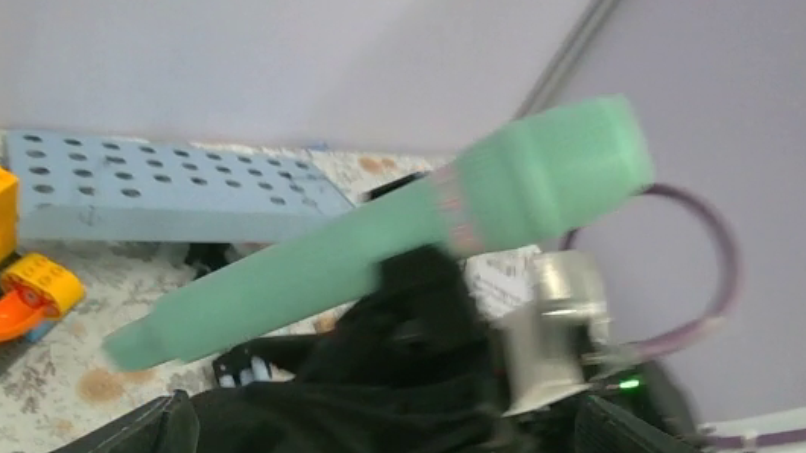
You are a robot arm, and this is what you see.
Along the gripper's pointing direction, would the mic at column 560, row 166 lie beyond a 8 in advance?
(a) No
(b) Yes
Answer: (a)
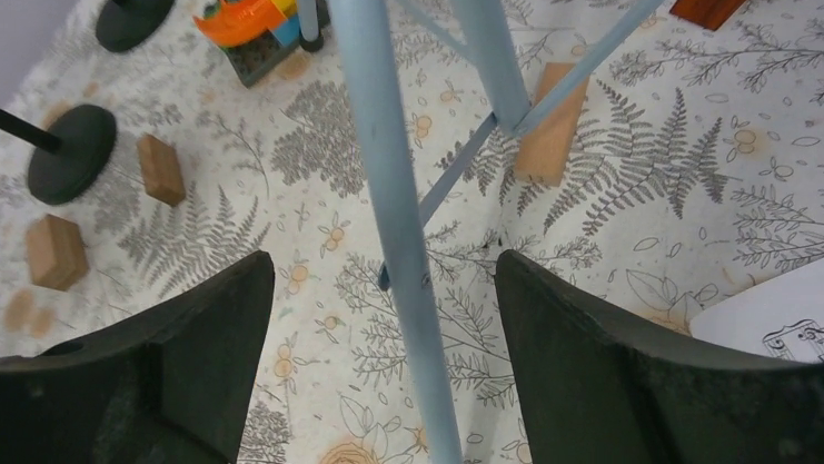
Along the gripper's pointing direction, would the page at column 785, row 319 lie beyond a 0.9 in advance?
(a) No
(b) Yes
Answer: (a)
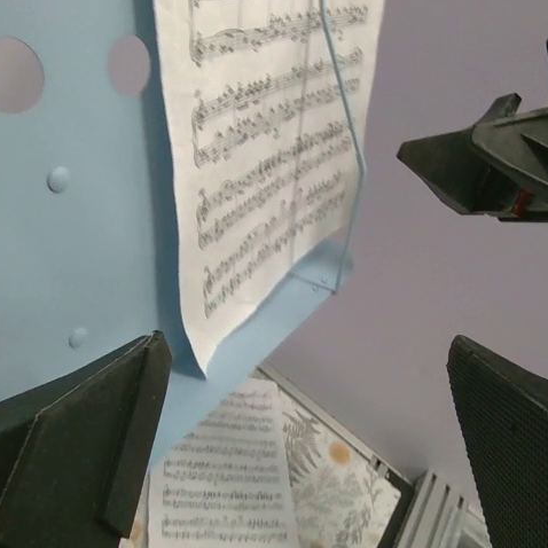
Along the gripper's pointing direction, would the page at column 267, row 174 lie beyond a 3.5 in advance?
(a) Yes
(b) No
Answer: (a)
